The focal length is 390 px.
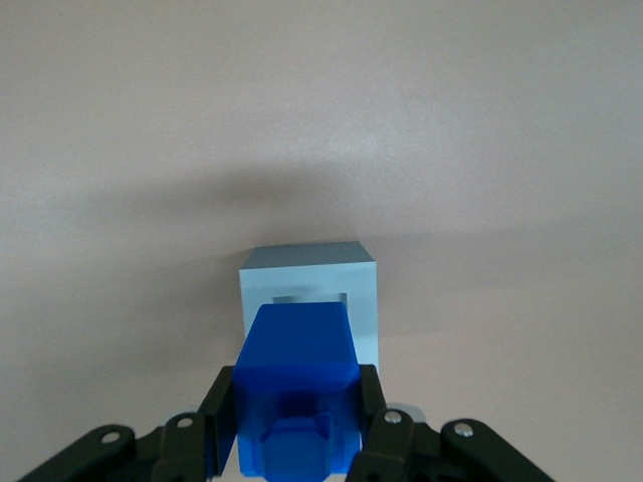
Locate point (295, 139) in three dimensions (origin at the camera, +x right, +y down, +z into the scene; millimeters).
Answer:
(-25, -85, 318)

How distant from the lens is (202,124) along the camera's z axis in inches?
12.31

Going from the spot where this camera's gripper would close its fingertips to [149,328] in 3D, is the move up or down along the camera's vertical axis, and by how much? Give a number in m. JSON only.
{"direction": "down", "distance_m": 0.023}

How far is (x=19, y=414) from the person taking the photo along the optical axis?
0.345 metres

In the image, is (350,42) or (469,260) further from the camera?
(469,260)

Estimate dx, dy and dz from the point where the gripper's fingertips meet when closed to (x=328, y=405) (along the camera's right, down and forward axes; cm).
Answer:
(1.0, 0.5, -1.8)

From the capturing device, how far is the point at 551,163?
0.334 meters

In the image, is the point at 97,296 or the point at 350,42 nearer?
the point at 350,42

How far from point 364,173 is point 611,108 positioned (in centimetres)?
22.0

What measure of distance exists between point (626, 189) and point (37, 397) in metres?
0.558

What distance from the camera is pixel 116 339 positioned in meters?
0.338

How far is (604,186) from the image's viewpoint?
0.340 meters

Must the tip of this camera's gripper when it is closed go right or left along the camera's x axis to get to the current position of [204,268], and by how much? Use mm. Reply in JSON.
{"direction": "left", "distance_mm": 94}

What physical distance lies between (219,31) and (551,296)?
36.6 centimetres

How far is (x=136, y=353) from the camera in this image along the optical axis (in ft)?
1.121

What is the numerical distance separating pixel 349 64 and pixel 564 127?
0.192 meters

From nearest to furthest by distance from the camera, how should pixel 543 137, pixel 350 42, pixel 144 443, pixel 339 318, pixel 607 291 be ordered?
pixel 144 443 < pixel 339 318 < pixel 350 42 < pixel 543 137 < pixel 607 291

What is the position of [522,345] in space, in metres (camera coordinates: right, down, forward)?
(0.185, 0.098, 0.361)

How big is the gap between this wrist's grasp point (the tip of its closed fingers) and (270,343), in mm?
17

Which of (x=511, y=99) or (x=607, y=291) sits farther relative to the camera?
(x=607, y=291)

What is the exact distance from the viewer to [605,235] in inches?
13.68

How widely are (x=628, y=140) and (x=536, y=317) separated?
17.5 cm

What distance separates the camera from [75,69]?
0.300 metres

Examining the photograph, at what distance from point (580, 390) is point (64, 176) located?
0.504 m

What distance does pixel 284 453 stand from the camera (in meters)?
0.124

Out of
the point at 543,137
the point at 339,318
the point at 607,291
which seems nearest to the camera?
the point at 339,318

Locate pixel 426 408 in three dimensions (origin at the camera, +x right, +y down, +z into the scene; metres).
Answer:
(0.096, 0.158, 0.366)
